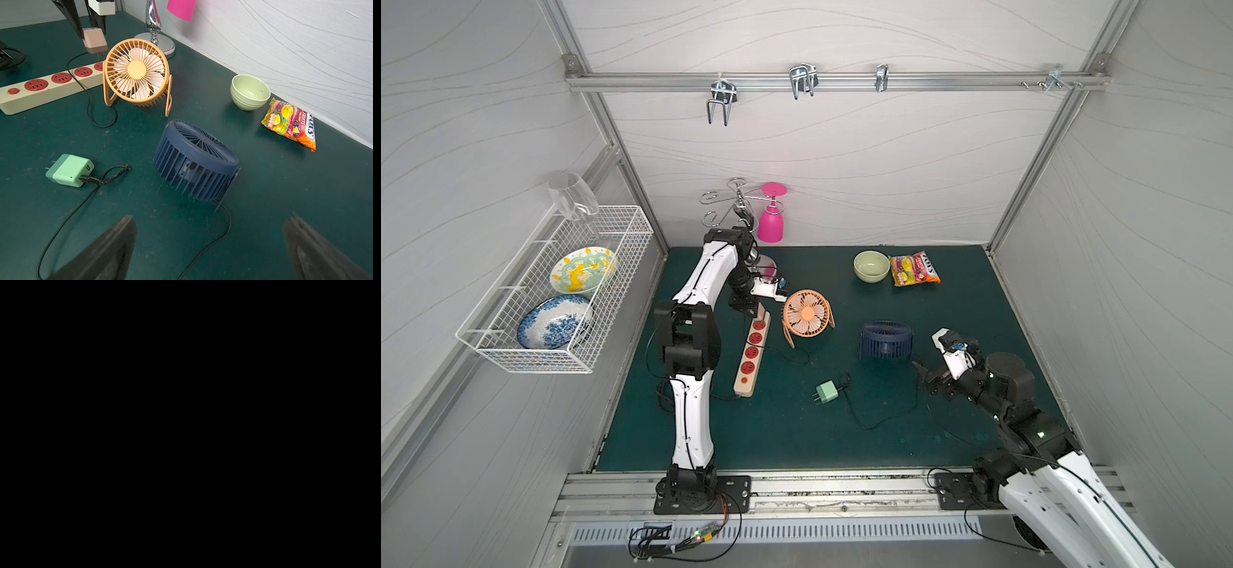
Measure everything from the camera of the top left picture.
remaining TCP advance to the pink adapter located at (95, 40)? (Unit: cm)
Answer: Roughly 33.2 centimetres ahead of the tips.
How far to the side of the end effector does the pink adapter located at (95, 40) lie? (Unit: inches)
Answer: Estimate: 10.0 inches left.
